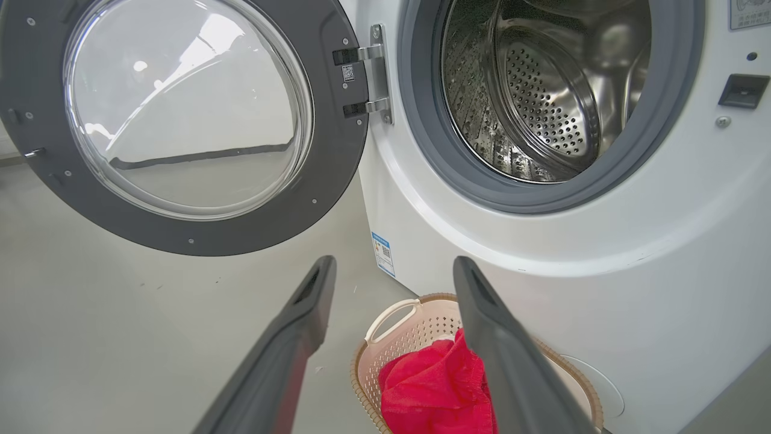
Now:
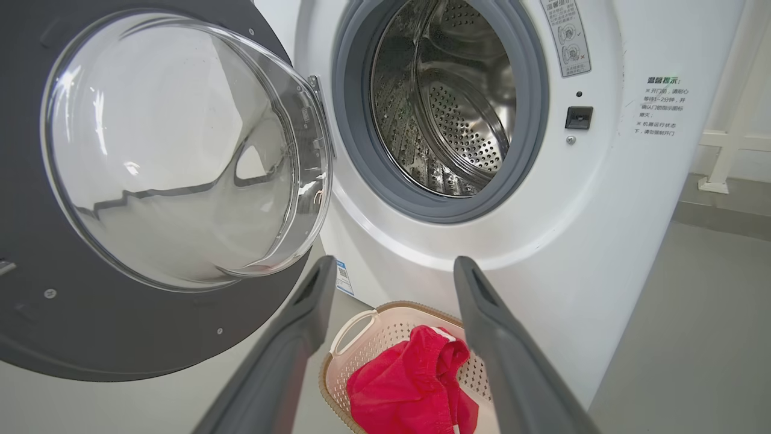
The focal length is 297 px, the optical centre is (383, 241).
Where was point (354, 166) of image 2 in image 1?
[413, 135]
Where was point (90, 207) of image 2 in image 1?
[109, 159]
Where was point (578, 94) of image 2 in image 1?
[750, 56]
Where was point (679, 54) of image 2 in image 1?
out of view
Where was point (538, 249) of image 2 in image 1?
[641, 261]
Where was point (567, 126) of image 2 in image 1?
[722, 102]
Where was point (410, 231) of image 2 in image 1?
[469, 217]
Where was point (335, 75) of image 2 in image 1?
[404, 25]
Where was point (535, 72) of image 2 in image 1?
[686, 21]
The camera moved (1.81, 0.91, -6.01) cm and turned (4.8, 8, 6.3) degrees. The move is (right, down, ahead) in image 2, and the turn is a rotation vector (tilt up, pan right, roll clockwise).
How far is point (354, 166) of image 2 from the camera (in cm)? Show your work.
Same point in image 1: (413, 135)
Lens distortion: small
With the camera's turn undone = (413, 135) rotated by (-4.8, -8, -6.3) degrees = (361, 162)
Shift in x = 361 − 354 = 7 px, too small to triangulate
Depth by eye ≈ 56.6 cm
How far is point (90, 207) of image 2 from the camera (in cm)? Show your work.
Same point in image 1: (109, 159)
Lens distortion: too large to triangulate
Depth by eye ≈ 23.3 cm
